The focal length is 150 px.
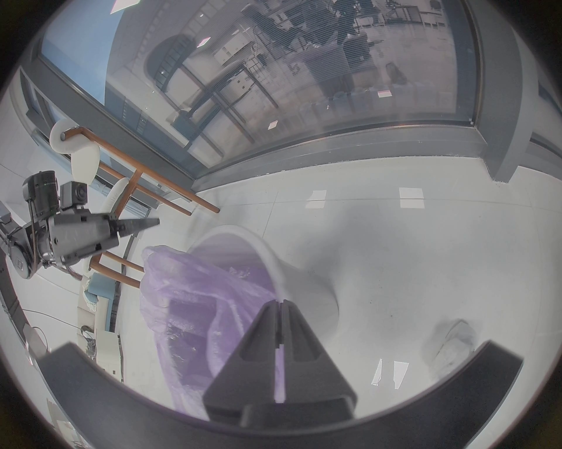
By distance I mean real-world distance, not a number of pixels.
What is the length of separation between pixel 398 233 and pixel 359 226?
0.087 meters

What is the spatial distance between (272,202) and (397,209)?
1.200 ft

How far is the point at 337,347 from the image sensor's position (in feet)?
0.782

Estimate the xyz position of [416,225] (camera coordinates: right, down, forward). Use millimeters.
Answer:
(287, -1, 254)

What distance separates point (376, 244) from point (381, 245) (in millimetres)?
11

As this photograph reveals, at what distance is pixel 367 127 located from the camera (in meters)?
0.364

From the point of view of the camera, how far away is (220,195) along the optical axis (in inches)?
29.49

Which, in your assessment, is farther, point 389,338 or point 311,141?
point 311,141

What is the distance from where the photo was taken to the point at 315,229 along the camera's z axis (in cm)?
38.1

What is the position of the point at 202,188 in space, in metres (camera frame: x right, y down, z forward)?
(-0.512, -0.242, 0.903)

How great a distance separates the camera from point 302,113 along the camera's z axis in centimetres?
43.2

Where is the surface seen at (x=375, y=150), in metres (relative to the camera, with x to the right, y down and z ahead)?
(0.264, -0.208, 0.352)

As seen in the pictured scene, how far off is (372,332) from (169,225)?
1385mm

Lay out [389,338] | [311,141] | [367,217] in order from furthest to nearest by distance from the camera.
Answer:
1. [311,141]
2. [367,217]
3. [389,338]

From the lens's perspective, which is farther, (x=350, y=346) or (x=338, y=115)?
(x=338, y=115)

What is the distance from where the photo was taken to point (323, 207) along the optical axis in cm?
39.7

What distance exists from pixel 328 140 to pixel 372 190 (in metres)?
0.213

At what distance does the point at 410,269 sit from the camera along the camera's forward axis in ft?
0.756

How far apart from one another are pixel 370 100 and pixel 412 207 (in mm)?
316

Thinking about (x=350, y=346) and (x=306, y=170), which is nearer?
(x=350, y=346)

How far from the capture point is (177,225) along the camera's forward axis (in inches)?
37.76

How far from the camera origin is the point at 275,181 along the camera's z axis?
550mm

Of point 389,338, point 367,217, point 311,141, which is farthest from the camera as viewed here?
point 311,141
